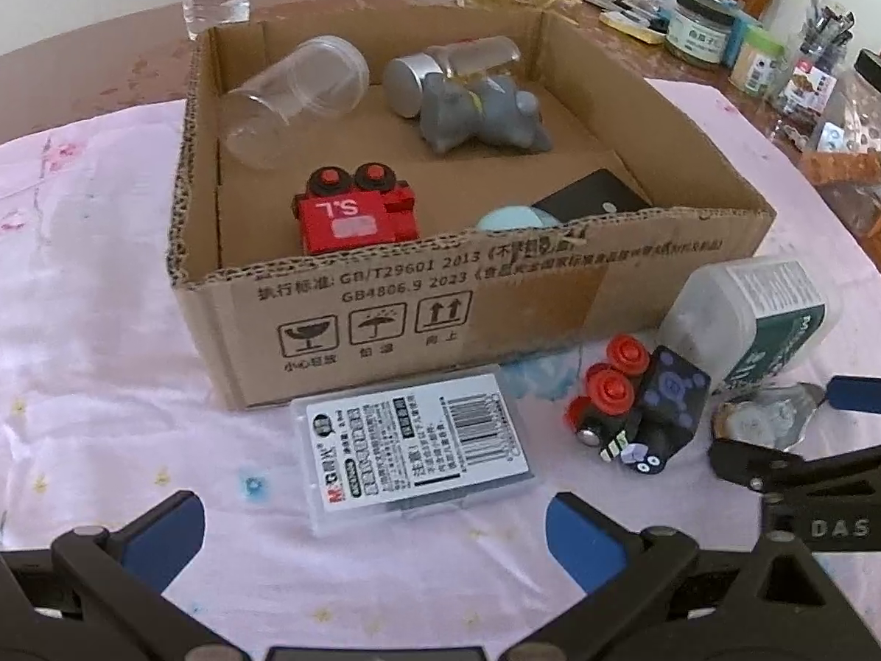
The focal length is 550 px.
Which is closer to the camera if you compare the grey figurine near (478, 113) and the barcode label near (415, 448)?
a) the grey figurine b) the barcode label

b) the barcode label

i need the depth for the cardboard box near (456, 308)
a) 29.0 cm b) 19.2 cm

b) 19.2 cm

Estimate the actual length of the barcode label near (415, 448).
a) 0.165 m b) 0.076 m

b) 0.076 m

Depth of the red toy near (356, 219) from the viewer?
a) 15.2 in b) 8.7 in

b) 8.7 in

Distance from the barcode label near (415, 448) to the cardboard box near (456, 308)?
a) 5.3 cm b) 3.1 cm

a) 5.3 cm

